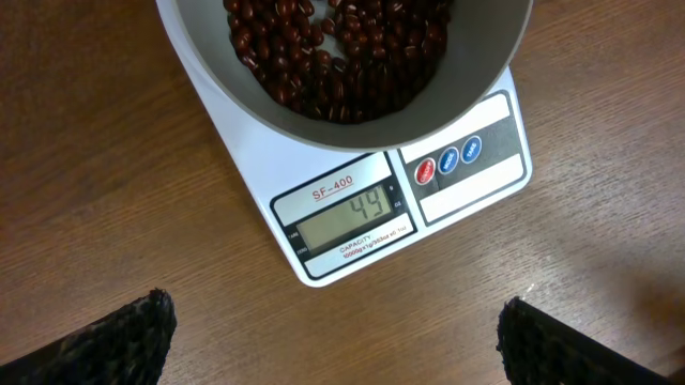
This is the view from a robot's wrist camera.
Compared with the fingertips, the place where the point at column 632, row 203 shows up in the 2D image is higher.
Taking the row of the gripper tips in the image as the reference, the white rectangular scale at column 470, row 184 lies above it.
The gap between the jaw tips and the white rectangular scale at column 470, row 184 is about 135mm.
